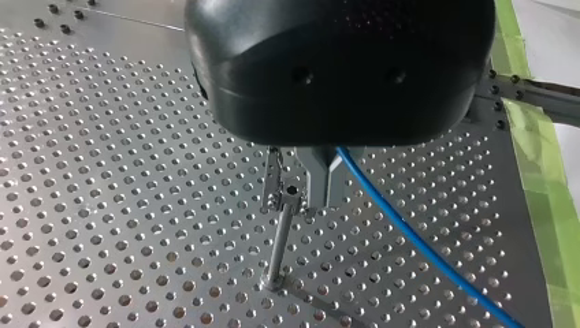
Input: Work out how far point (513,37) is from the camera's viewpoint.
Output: 57.8 cm
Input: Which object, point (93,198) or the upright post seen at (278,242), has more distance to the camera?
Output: point (93,198)
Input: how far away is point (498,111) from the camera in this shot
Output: 48.1 cm
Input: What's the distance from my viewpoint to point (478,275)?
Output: 35.1 cm
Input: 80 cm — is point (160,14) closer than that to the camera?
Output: yes
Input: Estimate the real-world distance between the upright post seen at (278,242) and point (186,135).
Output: 17.9 cm
